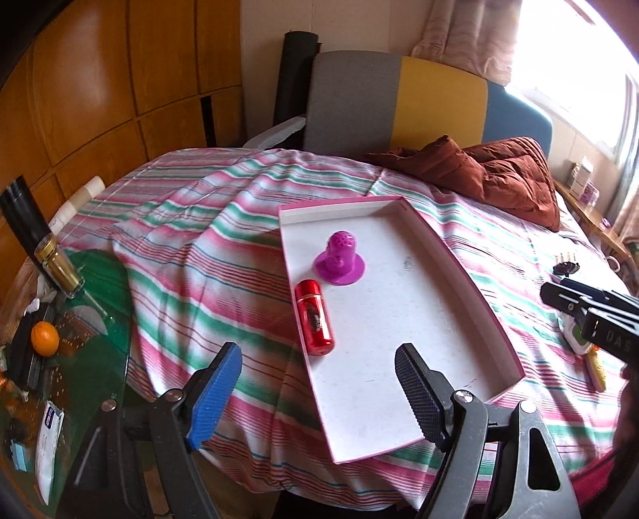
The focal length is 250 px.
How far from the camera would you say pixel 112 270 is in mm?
269

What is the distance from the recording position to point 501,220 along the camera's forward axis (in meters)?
0.39

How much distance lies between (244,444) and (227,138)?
136.6 cm

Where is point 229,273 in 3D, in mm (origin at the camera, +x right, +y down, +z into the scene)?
(-103, -7, 275)

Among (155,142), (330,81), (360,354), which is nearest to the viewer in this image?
(360,354)

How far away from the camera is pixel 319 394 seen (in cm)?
18.2

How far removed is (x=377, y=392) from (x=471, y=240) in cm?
28.1

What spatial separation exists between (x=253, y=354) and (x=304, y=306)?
0.06 meters

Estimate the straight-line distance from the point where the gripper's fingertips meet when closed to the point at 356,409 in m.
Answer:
0.09

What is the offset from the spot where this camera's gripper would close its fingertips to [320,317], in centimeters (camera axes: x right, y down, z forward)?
(0.3, -0.2, 7.6)

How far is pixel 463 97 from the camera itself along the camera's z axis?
0.63 meters

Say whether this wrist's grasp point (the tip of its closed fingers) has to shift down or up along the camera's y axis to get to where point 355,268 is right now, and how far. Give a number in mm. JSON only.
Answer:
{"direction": "up", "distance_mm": 46}

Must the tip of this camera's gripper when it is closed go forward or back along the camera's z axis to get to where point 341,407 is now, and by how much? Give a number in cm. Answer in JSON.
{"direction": "forward", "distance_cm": 4.4}

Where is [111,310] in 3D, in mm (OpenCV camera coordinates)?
(-261, 40, 228)

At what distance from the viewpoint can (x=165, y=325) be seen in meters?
0.22

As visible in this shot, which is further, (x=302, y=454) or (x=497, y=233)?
(x=497, y=233)

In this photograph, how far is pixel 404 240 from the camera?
1.017 feet

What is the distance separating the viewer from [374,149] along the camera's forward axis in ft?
2.96

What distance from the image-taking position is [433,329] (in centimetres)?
22.1

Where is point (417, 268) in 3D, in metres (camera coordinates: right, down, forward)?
(0.120, -0.013, 0.276)

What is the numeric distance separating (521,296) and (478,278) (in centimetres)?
8.4

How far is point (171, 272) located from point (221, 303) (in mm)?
95

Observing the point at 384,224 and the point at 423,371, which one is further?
the point at 384,224

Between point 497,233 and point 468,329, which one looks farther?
point 497,233

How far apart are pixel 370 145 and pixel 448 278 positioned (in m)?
0.85

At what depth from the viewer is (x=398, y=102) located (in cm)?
74.5

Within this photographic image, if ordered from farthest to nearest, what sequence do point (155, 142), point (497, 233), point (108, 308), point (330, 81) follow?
point (330, 81)
point (155, 142)
point (497, 233)
point (108, 308)
